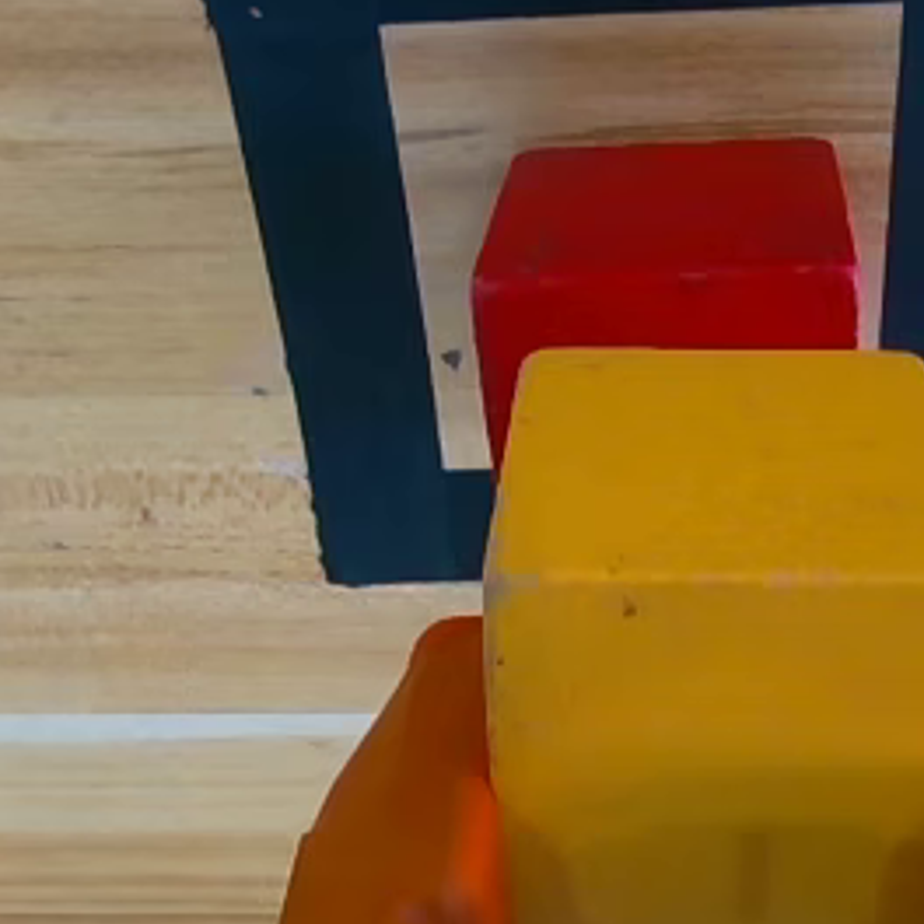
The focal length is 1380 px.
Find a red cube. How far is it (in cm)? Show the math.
Position in the image: (624, 246)
Endpoints: (472, 314), (852, 251)
Size in the image = sqrt((852 - 472)^2 + (314 - 251)^2) = 385 px
True size: about 4.0 cm
Depth = focal length * true size / size in the image = 1380 * 4.0 / 385 = 14.3 cm
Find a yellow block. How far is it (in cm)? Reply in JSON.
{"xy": [747, 579], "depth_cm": 10.1}
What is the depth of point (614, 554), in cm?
10.3
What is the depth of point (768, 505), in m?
0.108
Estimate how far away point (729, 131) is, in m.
0.170
